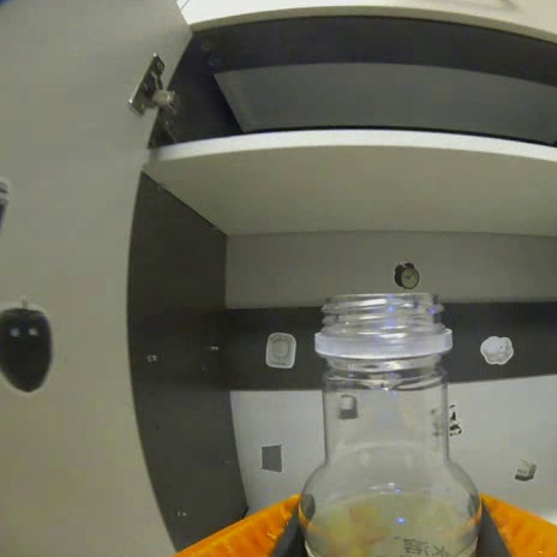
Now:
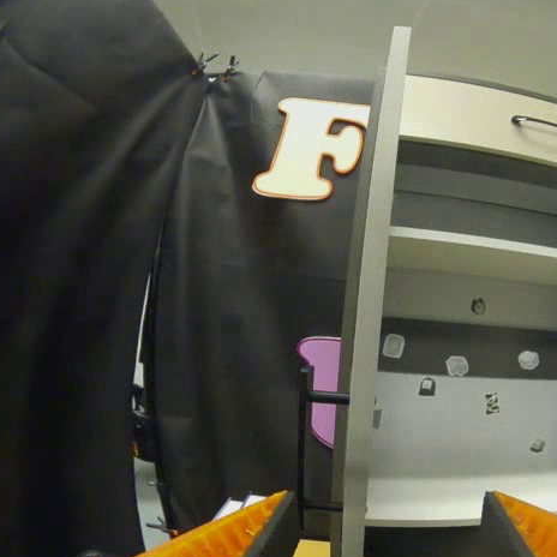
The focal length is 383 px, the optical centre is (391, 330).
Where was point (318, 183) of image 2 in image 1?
hidden
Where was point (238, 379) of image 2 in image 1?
hidden
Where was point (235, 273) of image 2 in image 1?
hidden
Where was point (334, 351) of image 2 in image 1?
hidden
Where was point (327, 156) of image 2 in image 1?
hidden
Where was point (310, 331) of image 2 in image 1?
hidden
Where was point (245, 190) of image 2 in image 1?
hidden
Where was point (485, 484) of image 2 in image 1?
hidden
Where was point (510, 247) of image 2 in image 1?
[409, 143]
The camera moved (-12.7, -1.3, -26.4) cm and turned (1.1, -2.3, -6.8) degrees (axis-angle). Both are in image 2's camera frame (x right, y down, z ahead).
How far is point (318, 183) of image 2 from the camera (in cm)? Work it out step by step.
Same point in image 1: hidden, so can't triangulate
Depth by eye: about 75.9 cm
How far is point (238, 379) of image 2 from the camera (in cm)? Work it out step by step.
Same point in image 1: hidden, so can't triangulate
Depth by eye: about 78.5 cm
